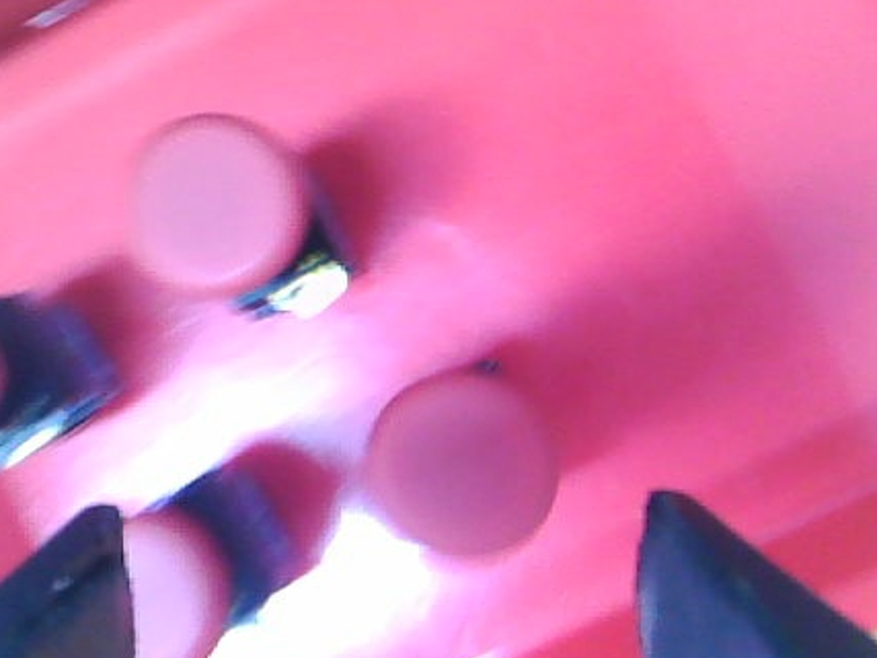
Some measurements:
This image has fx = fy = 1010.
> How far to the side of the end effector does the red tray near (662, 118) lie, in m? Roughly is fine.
0.07 meters to the right.
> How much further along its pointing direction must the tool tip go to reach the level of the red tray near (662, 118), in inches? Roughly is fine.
7 inches.
